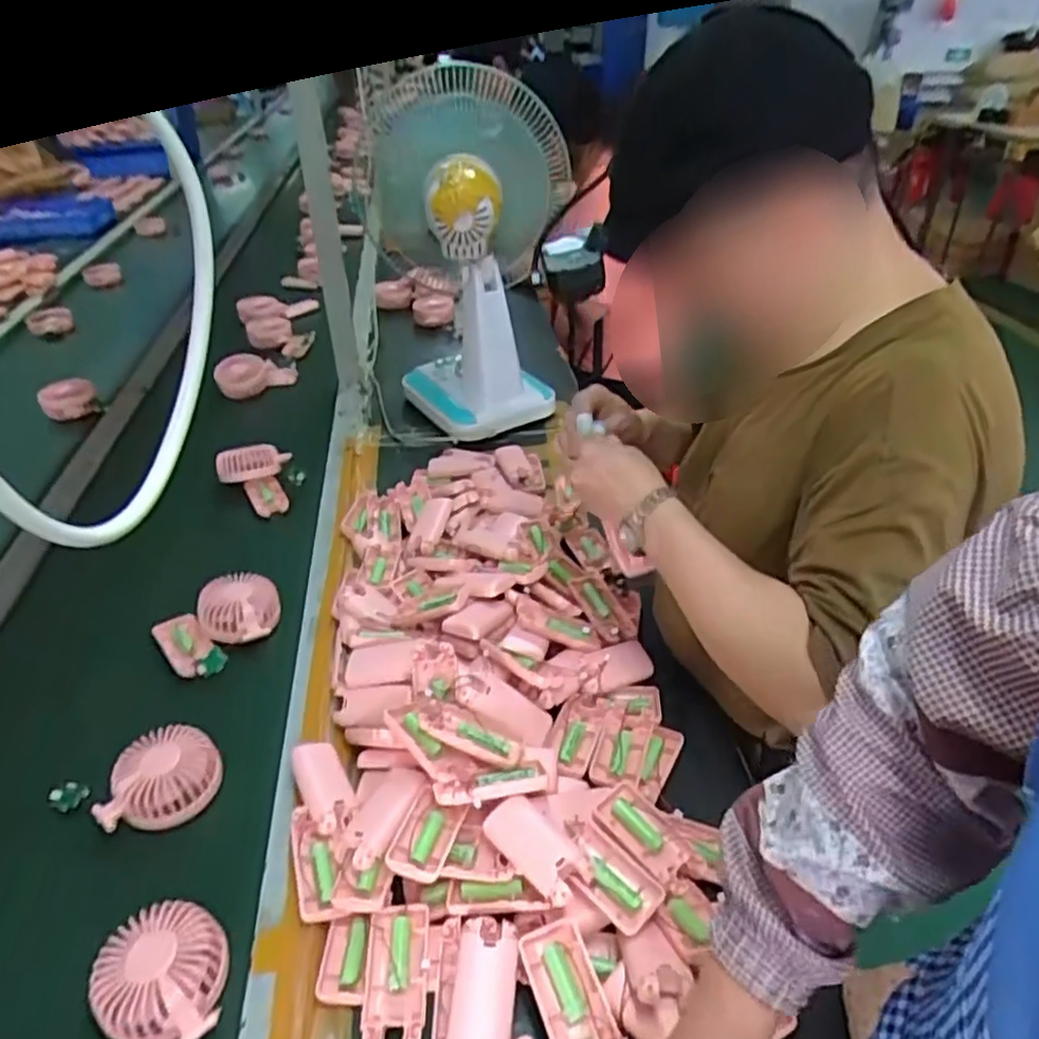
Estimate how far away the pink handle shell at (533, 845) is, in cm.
57.6
